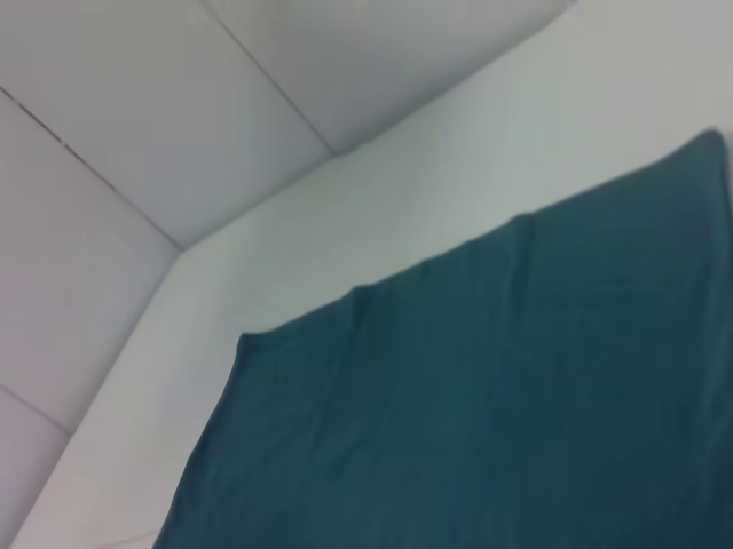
estimated depth of point (644, 486):
14 inches
point (527, 522) vs point (400, 300) nearer:
point (527, 522)
how much farther point (4, 79) is than point (48, 496):
6 inches
range to point (361, 118):
38 inches
line length point (644, 486) to point (4, 79):
43 inches
point (443, 148) depth estimate:
31 inches
point (48, 496) ↔ point (443, 148) distance:
27 inches
